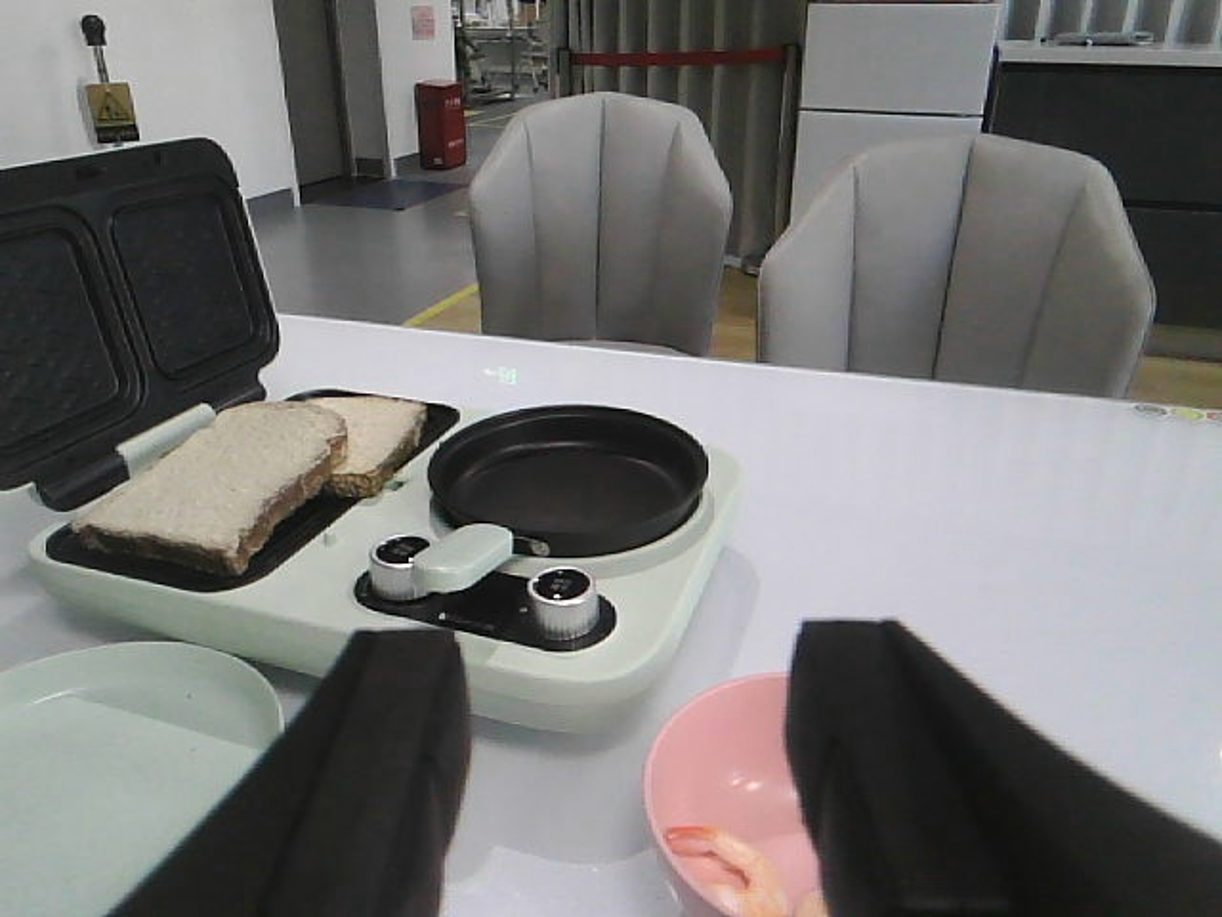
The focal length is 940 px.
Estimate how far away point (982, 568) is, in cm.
59.1
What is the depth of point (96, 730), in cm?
45.3
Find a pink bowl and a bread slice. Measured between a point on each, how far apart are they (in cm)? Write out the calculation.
Pink bowl: at (715, 765), depth ≈ 38.7 cm
Bread slice: at (210, 501), depth ≈ 50.6 cm
Gap across the image ≈ 27.5 cm
Depth gap = 50.6 - 38.7 = 11.9 cm
Distance = sqrt(gap across the image^2 + depth gap^2) = sqrt(27.5^2 + 11.9^2) = 30.0 cm
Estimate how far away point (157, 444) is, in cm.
59.5
